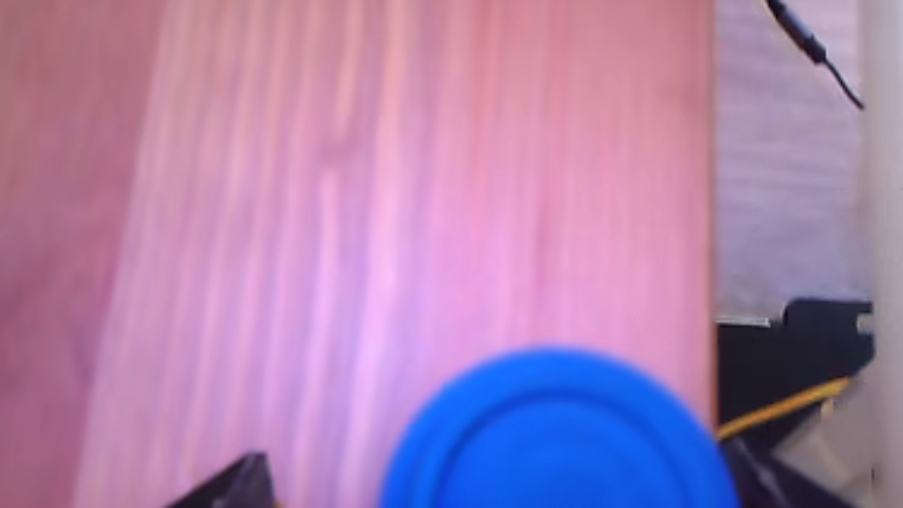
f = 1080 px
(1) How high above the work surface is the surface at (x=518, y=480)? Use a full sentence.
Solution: Relative to the work surface, the height of the surface at (x=518, y=480) is 41 mm.
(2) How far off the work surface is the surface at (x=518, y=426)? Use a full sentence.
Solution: Measured up from the work surface, the surface at (x=518, y=426) is at 40 mm.
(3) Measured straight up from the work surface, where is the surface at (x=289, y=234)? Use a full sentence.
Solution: Measured up from the work surface, the surface at (x=289, y=234) is at 0 mm.
